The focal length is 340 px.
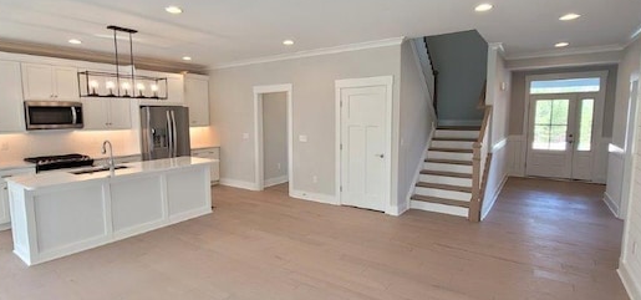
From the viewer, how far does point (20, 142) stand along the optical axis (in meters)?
4.82

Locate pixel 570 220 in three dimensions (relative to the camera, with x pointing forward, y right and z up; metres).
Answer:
(5.05, 3.50, -1.00)

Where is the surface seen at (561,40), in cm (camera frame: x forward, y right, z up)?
(536, 360, 164)

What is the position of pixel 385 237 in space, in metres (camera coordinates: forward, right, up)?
(4.26, 0.78, -1.07)

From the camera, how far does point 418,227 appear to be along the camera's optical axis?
4.66 meters

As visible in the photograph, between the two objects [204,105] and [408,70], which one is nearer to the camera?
[408,70]

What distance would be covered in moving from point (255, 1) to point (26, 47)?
4041 mm

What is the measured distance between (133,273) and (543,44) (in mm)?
6447

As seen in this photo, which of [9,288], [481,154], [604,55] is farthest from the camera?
[604,55]

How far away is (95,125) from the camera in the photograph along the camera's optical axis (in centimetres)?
541

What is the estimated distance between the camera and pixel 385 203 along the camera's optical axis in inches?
208

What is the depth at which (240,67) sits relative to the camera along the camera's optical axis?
6.61m

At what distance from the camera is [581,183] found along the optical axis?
7.64 meters

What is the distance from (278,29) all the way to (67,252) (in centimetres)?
346

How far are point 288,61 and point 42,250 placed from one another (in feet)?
14.2

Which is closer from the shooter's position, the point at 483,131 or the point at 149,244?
the point at 149,244

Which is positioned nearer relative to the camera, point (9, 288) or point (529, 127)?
point (9, 288)

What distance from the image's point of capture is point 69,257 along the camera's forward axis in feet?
11.4

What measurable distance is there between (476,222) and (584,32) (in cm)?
296

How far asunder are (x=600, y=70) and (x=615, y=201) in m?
3.29

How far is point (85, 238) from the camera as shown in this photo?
12.1ft

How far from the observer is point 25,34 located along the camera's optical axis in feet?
13.6

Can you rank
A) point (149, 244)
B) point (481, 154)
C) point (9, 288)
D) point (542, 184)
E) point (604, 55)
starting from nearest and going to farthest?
1. point (9, 288)
2. point (149, 244)
3. point (481, 154)
4. point (604, 55)
5. point (542, 184)
